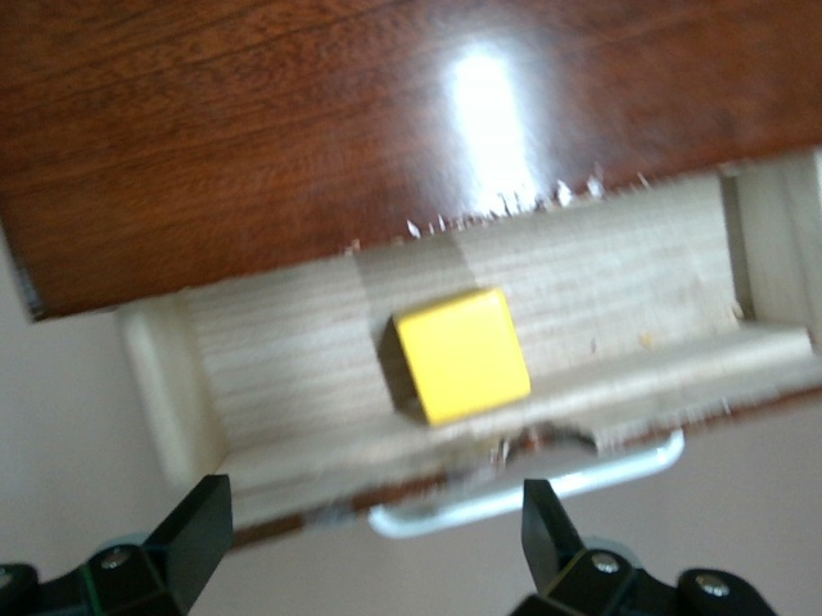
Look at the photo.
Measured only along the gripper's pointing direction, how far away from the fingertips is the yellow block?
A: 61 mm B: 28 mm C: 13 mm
A

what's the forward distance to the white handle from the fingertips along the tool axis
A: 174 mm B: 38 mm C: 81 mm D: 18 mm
C

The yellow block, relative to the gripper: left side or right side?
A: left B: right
B

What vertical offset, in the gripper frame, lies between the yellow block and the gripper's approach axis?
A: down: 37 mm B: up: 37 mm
B

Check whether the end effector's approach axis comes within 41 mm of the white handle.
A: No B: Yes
A

